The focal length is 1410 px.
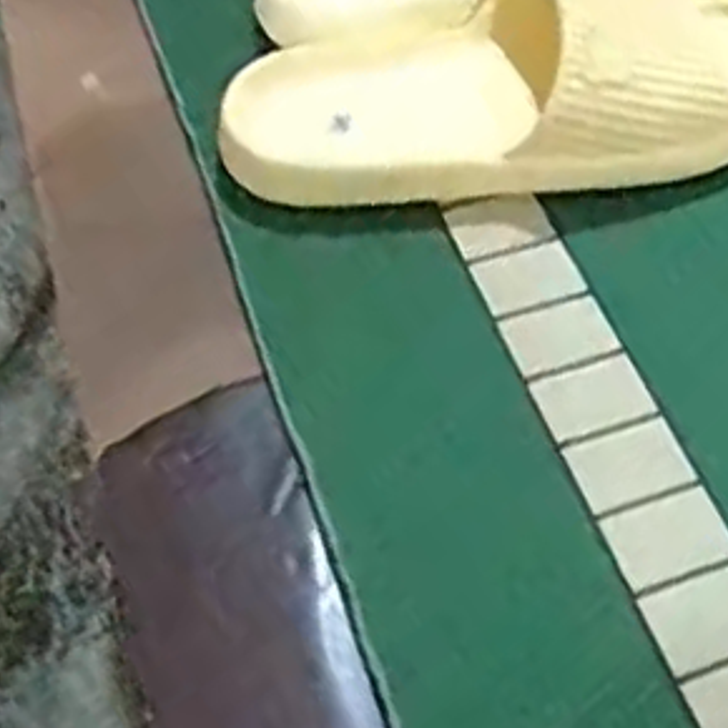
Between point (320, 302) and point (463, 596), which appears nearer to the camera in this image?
point (463, 596)

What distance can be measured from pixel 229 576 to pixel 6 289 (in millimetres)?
338

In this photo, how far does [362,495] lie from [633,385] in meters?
0.10

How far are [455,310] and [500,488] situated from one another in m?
0.08

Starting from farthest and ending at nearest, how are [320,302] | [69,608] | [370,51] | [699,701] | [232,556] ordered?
[69,608] → [370,51] → [320,302] → [232,556] → [699,701]

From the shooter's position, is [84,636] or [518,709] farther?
[84,636]

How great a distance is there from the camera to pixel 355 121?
586 mm

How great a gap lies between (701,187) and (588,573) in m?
0.19

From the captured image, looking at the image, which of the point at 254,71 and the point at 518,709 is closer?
the point at 518,709

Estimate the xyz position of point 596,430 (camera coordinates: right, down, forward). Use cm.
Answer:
(8.1, 2.3, 48.8)

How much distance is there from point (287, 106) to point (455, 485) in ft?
0.63

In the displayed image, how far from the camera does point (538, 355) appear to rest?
0.51 meters

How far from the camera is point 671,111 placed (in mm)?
545

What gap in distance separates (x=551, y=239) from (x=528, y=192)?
0.95 inches

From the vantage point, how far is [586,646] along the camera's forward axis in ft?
1.44

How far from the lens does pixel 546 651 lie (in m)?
0.44

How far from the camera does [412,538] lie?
0.47 m

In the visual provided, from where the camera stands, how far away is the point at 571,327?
518mm

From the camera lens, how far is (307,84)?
23.07 inches

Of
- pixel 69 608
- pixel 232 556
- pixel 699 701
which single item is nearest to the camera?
pixel 699 701

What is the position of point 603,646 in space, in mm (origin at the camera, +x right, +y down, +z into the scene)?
(74, 87, 437)

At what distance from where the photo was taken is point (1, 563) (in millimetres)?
755

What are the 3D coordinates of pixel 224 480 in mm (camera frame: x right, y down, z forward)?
(-47, 39, 494)
